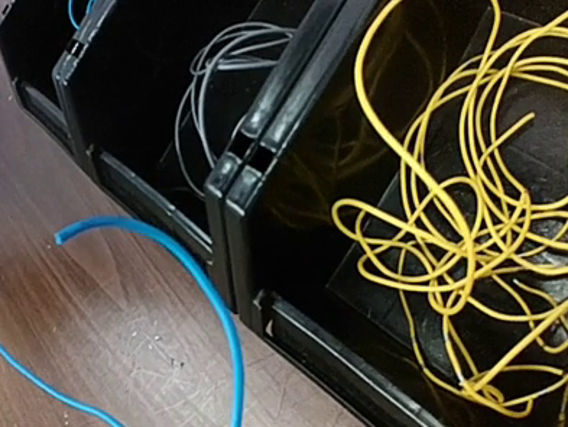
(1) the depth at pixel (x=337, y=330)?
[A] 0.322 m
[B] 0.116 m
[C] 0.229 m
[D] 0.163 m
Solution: D
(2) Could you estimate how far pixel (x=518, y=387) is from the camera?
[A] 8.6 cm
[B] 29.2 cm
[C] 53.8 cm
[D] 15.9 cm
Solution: D
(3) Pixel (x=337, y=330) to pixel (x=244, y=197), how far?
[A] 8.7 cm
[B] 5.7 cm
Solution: B
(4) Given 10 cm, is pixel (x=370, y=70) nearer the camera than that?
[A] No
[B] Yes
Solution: A
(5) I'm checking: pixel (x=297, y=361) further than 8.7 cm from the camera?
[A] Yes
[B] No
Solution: A
